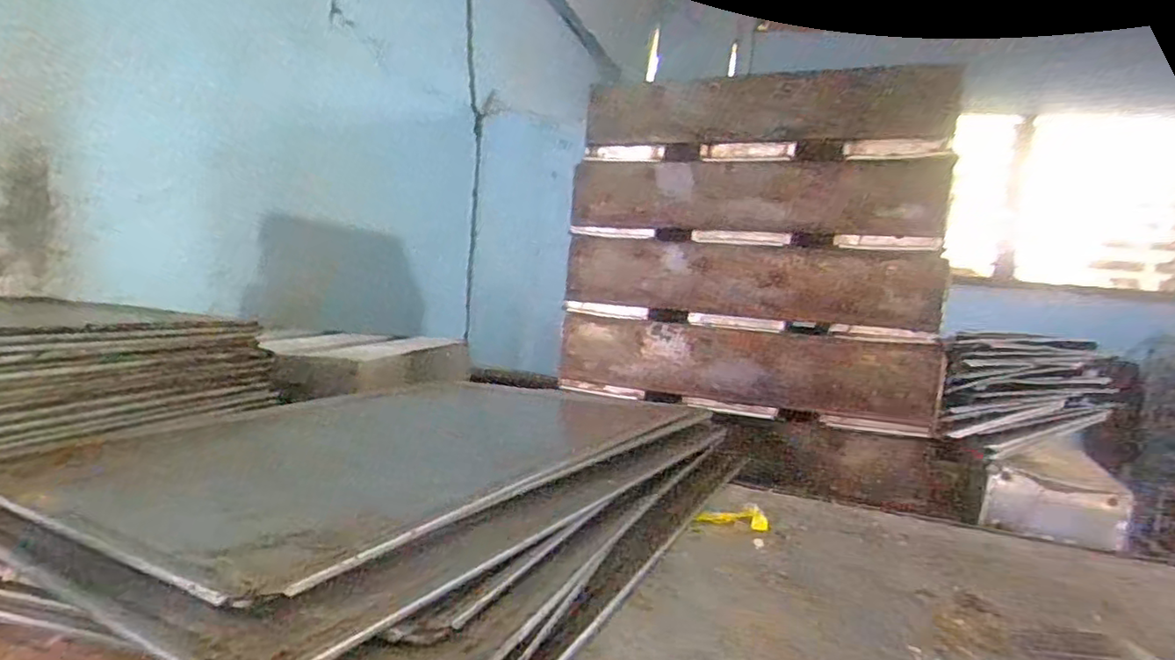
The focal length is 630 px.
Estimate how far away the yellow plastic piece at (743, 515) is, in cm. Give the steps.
Opposite edges: (696, 516), (770, 528)
Physical size ≈ 5.2 cm
Apparent size = √((770 − 696)² + (528 − 516)²) = 75 px
Depth = focal length × physical size / apparent size = 630 × 5.2 / 75 = 43.7 cm
